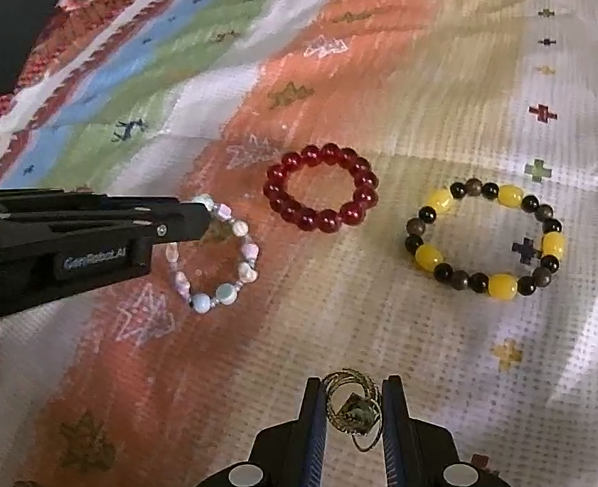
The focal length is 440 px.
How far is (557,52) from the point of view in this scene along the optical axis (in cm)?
29.3

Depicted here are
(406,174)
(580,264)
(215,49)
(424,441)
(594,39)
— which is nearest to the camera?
(424,441)

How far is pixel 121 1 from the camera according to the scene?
67.8 cm

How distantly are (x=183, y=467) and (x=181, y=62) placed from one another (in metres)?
0.393

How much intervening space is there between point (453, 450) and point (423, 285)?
5.20 inches

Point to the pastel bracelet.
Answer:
(220, 265)

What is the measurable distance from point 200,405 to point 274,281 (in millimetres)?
76

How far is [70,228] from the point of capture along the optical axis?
0.401 ft

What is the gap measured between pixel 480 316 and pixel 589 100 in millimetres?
192

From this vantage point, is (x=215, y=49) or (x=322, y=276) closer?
(x=322, y=276)

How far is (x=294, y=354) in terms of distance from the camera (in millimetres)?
206

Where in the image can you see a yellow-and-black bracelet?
[487, 238]

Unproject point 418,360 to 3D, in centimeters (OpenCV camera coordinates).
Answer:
(5.4, 5.3, 18.8)

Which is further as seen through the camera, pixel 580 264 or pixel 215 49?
pixel 215 49

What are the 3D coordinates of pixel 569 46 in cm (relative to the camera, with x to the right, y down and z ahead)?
(22.2, -17.7, 29.5)

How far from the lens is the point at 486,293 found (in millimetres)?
196

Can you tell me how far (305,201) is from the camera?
0.871 ft

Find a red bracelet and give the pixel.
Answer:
[321, 189]

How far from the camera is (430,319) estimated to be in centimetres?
19.8

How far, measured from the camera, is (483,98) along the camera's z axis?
10.86 inches
